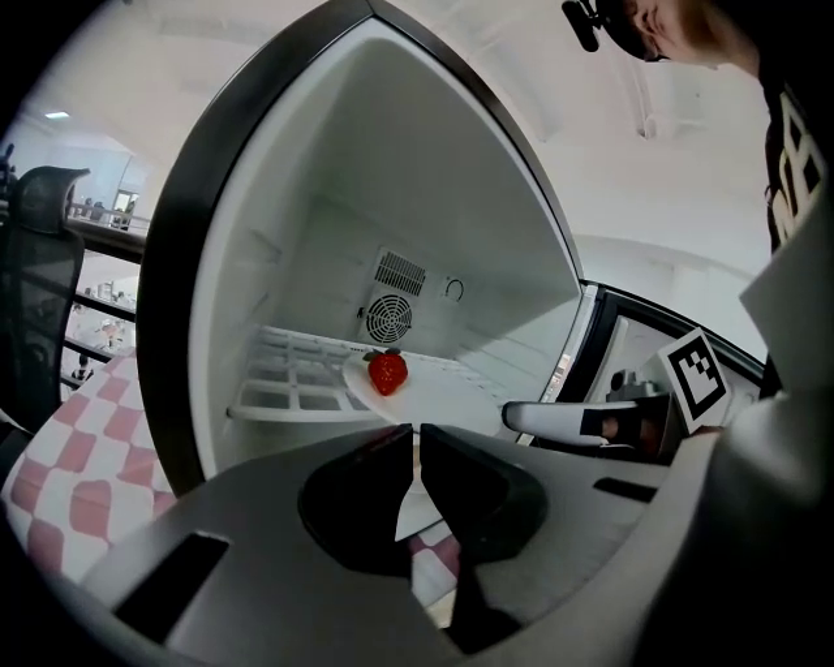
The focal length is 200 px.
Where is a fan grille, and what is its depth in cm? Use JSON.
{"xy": [388, 313], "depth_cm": 30.3}
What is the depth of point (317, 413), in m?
0.107
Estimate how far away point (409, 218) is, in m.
0.225
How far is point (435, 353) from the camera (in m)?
0.399
